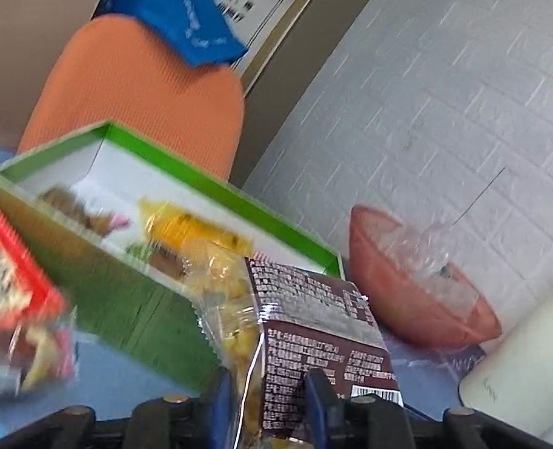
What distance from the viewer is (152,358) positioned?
10.99 inches

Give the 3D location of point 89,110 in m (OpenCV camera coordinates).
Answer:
(-0.282, -0.180, 0.632)

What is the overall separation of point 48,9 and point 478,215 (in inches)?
30.97

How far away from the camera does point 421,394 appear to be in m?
0.457

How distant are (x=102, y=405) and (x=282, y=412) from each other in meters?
0.155

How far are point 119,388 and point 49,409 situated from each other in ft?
0.172

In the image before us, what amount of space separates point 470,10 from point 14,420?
982mm

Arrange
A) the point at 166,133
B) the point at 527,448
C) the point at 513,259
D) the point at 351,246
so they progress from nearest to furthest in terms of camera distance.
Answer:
the point at 527,448 → the point at 351,246 → the point at 513,259 → the point at 166,133

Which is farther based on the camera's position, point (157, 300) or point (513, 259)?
point (513, 259)

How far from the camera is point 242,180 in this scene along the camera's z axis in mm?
1259

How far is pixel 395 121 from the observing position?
34.95 inches

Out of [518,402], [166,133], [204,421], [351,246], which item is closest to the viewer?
[204,421]

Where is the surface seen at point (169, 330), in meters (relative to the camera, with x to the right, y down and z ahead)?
(-0.067, 0.065, 0.268)

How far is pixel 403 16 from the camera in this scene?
3.103ft

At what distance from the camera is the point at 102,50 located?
0.621 meters

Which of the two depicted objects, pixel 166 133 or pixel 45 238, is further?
pixel 166 133

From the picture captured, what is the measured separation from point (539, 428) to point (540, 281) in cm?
22.5

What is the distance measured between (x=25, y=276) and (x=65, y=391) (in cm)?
7.2

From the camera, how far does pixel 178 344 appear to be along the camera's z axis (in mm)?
272

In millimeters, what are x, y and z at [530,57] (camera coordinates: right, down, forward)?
(447, -310, 672)

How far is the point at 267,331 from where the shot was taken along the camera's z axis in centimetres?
14.3

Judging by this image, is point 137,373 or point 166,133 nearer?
point 137,373

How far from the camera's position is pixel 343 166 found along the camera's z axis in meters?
0.969
